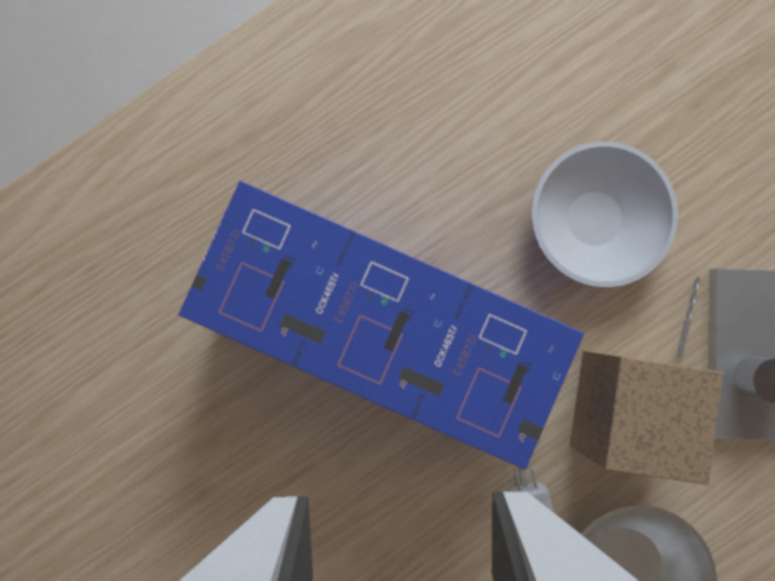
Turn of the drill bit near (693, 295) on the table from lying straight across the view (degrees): 75
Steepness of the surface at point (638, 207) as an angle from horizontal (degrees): 30
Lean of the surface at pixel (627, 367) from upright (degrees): 89
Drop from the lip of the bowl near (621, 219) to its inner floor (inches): 1.0
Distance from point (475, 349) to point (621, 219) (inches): 8.0
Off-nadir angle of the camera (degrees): 3
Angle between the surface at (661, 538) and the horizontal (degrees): 42
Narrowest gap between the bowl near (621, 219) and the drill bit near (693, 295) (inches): 1.7
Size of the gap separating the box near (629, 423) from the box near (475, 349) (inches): 1.4
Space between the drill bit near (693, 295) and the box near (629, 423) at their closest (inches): 0.4
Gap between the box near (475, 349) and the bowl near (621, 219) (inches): 1.7
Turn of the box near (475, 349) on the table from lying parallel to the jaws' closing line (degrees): 25
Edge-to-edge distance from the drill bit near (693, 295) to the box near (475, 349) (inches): 4.3
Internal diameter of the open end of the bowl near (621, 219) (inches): 4.1
